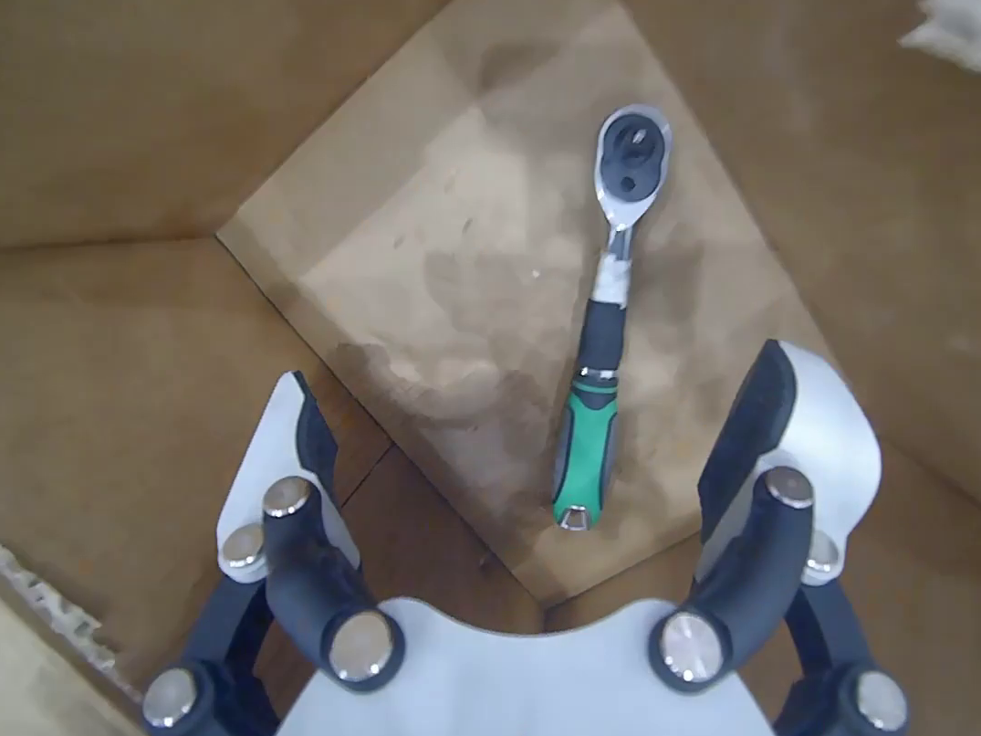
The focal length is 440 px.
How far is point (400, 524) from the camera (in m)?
0.22
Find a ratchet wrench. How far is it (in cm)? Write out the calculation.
Location: (606, 319)
Edge pixels: (583, 531), (639, 105)
Apparent size = sqrt((639 - 583)**2 + (531 - 105)**2) = 430 px
Real size ~ 19.9 cm
Distance from the camera = focal length * real size / apparent size = 440 * 19.9 / 430 = 20.4 cm
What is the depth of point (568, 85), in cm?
18.7
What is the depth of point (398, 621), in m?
0.06
